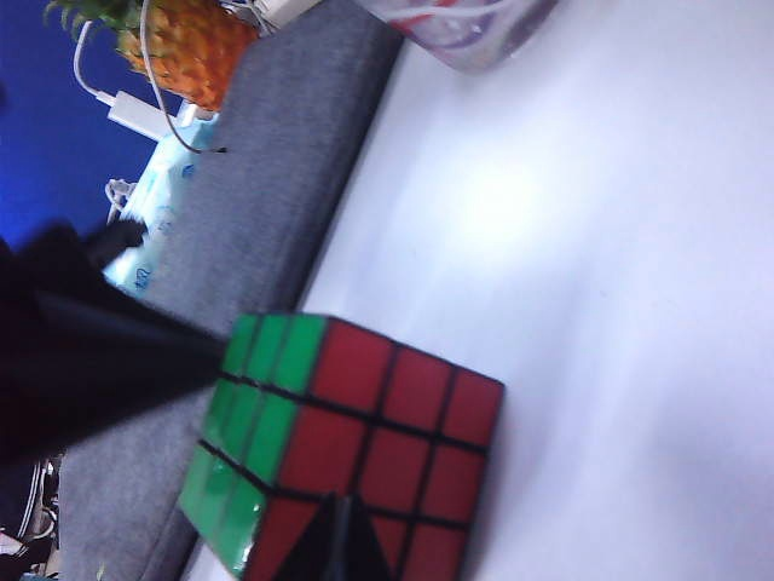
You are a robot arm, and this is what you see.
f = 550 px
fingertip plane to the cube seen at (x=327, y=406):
0.025m
